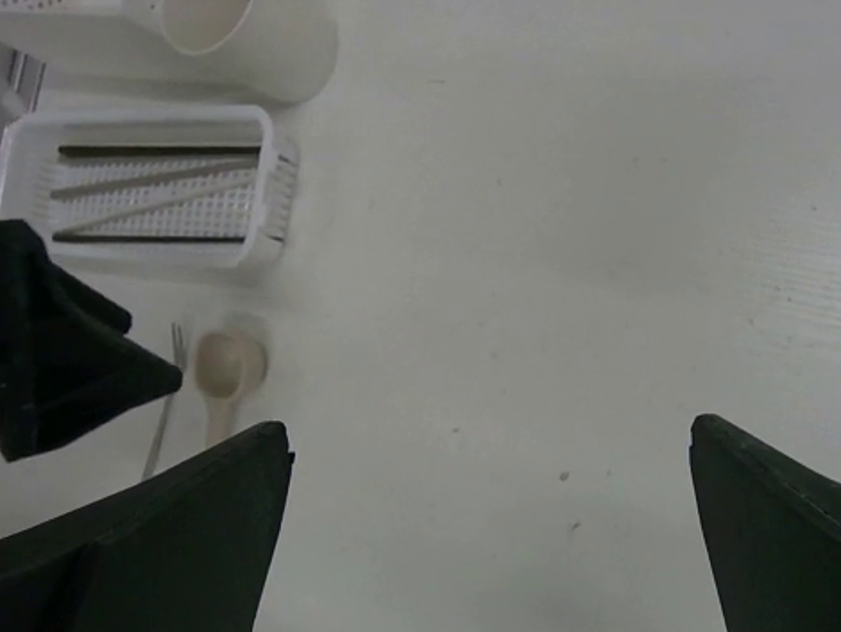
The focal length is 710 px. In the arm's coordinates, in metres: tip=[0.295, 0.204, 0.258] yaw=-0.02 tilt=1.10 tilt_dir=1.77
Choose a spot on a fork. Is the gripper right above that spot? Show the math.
Fork: at (178, 332)
Going straight down, the gripper lands at: (684, 452)
Error right in the picture ~ -0.352 m
Error up in the picture ~ 0.091 m
Picture right, in the arm's axes = (cos(yaw), sin(yaw)) = (cos(-0.02), sin(-0.02)) = (1.000, -0.020)
Picture up, in the arm's axes = (-sin(yaw), cos(yaw)) = (0.020, 1.000)
Move = error right * picture right + error up * picture up = -0.352 * (1.000, -0.020) + 0.091 * (0.020, 1.000) = (-0.350, 0.098) m
Goal = tip + move = (0.295, 0.204) + (-0.350, 0.098) = (-0.055, 0.302) m
Length of the move = sqrt((-0.350)**2 + 0.098**2) = 0.363 m
Lined up (within 0.02 m)? 0.363 >= 0.02, so no
